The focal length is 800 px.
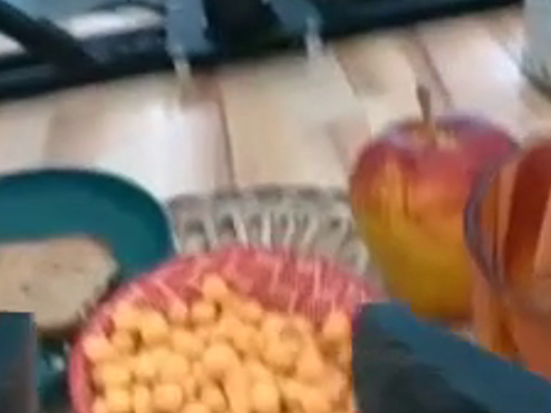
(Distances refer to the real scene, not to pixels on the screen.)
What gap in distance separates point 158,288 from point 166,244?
77 mm

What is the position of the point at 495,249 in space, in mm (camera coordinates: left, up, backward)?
(-49, -10, -194)

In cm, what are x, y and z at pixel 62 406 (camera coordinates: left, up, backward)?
(9.7, -9.2, -35.4)

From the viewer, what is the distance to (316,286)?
1.090ft

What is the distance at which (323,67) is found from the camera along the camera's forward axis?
632mm

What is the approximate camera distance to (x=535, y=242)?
0.20m

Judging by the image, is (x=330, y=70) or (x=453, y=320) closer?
(x=453, y=320)

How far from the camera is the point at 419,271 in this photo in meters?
0.36

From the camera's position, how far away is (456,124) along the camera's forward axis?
1.207ft

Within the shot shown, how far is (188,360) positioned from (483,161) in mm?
148

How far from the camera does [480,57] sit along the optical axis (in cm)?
61.3

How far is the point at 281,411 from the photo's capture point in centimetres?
28.9

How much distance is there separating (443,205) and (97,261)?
18.0cm

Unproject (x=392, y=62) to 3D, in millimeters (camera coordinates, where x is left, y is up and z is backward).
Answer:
(-85, 109, -625)

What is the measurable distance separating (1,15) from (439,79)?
1.132 ft

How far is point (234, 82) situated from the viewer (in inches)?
24.89

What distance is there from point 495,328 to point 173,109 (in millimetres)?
462

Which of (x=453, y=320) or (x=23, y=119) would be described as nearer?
(x=453, y=320)

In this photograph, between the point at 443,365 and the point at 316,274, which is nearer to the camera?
the point at 443,365

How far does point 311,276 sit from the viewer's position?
1.096 feet

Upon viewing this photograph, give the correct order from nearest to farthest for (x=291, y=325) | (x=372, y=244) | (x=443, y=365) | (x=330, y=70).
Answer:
(x=443, y=365), (x=291, y=325), (x=372, y=244), (x=330, y=70)

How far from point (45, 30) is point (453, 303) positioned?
0.42 m

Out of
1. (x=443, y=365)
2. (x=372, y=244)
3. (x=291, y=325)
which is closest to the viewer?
(x=443, y=365)
